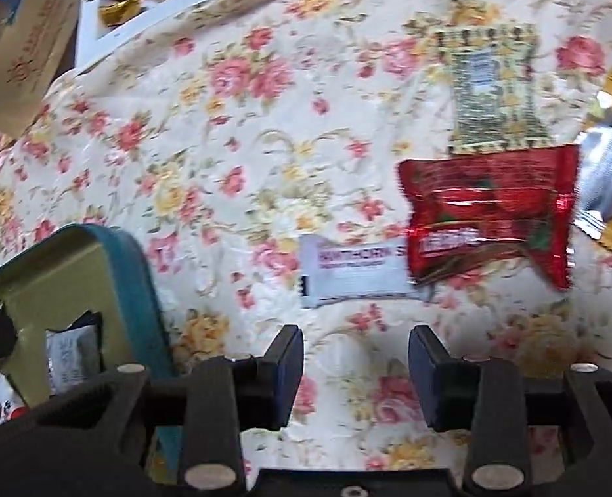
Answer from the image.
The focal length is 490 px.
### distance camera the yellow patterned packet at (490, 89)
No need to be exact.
about 8 inches

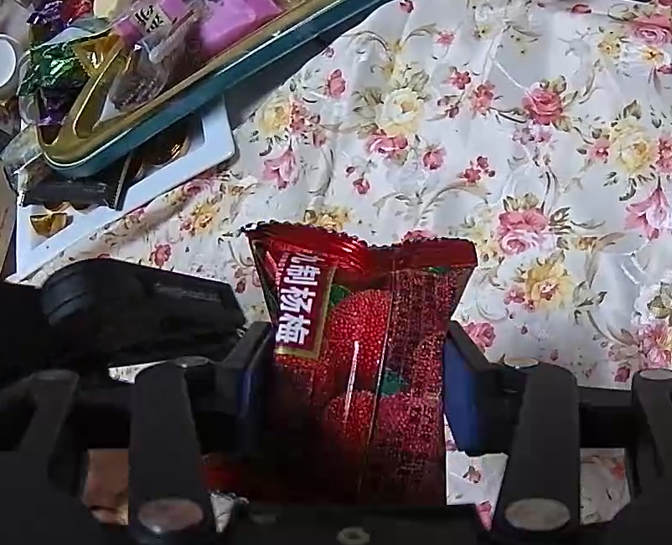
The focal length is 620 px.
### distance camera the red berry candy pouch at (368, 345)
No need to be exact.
about 5 inches

